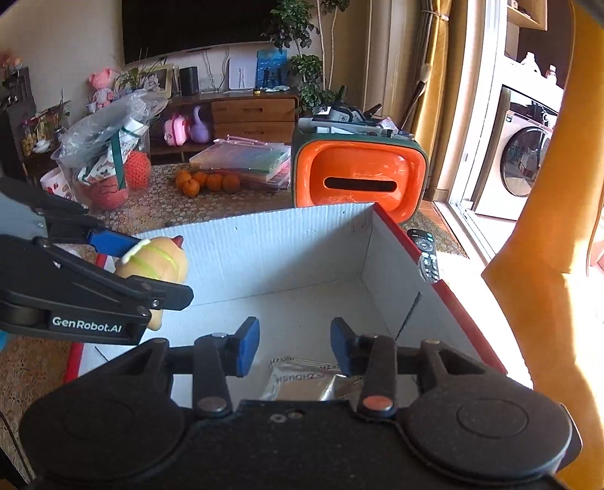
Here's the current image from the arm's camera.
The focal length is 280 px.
Estimate the camera's range to pixel (69, 225). In metres, please.
Approx. 0.139 m.
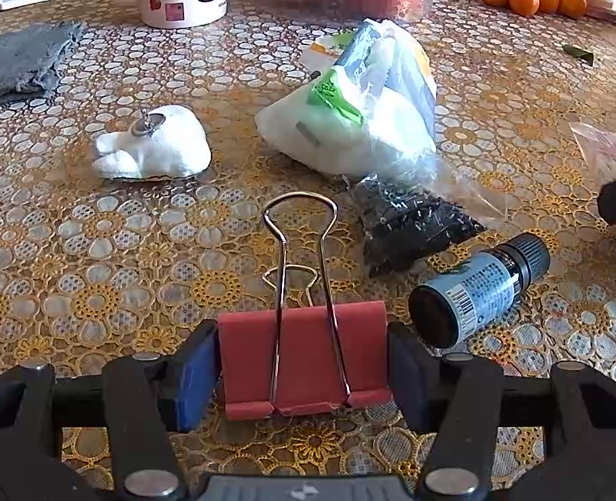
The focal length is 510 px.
Estimate the camera's range to pixel (159, 146). In metres, please.
Approx. 0.230 m.
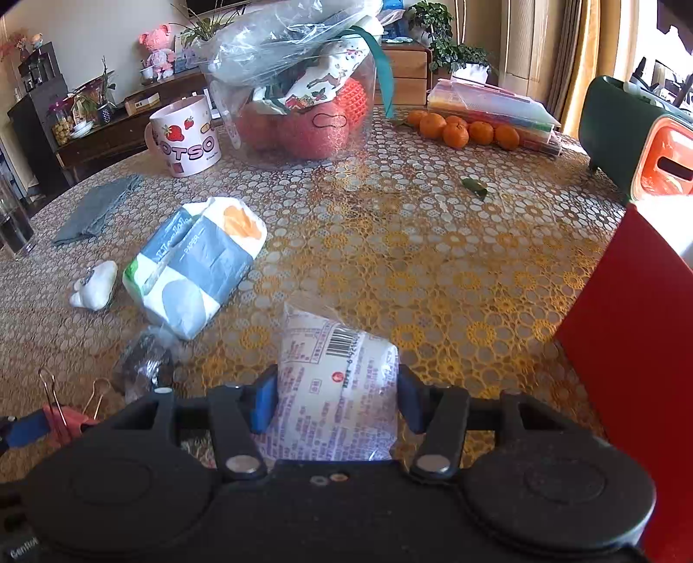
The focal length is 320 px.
Estimate the camera's range to pixel (353, 321). In metres, please.
Approx. 0.209 m.
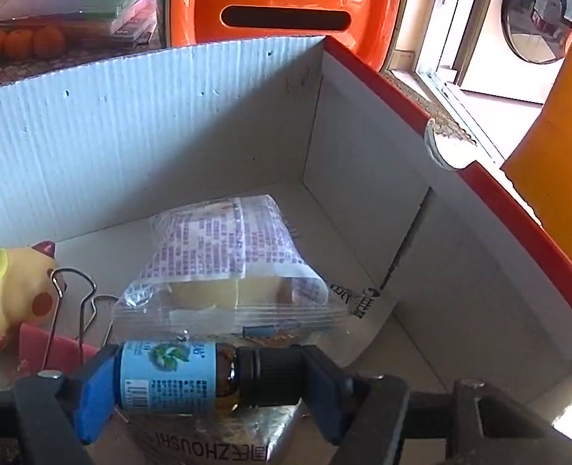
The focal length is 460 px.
Estimate the camera's range to pixel (505, 83). In metres, please.
Approx. 1.620 m.
